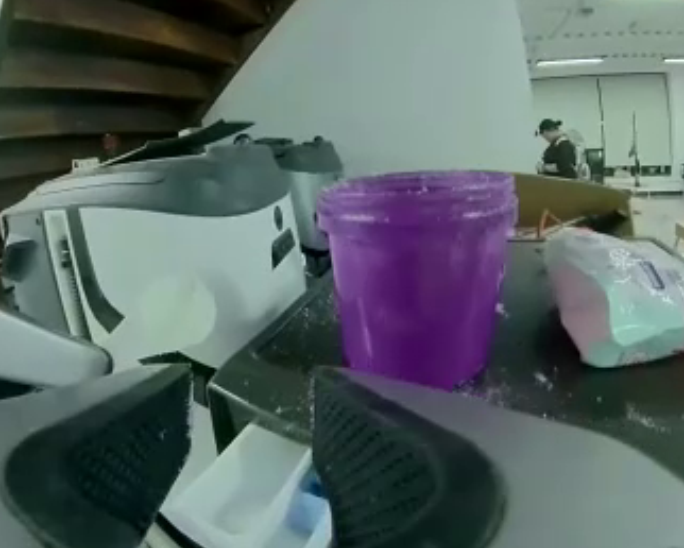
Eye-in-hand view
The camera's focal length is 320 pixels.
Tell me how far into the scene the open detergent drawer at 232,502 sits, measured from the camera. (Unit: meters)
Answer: 0.260 m
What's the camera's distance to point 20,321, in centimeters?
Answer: 9.9 cm
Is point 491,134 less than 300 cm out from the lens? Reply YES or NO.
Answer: YES
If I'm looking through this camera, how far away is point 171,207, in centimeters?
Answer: 43.7 cm
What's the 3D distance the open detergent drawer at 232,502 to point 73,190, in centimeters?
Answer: 55.4 cm
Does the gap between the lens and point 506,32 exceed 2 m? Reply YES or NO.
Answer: NO
